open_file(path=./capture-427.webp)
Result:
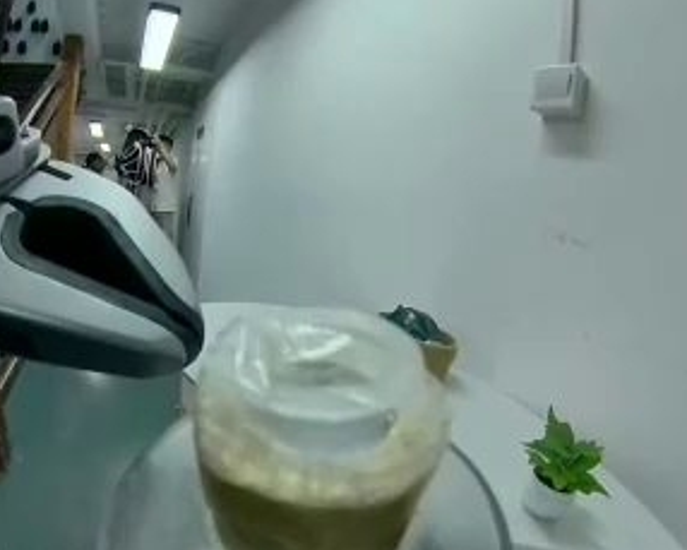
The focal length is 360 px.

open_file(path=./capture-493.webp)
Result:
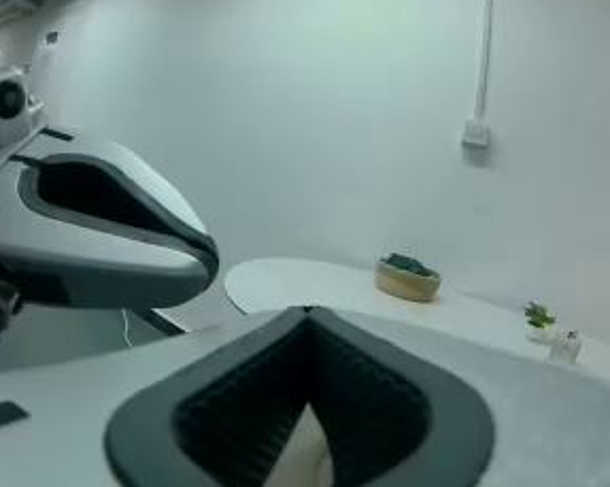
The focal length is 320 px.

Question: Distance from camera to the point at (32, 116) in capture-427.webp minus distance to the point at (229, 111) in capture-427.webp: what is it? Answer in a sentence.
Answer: I'd say -103 cm.

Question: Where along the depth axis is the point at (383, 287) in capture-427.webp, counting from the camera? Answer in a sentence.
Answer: I'd say 106 cm.

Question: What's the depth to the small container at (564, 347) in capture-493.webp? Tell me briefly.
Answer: 69 cm, roughly.

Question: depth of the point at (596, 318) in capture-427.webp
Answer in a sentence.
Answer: It's 57 cm away.

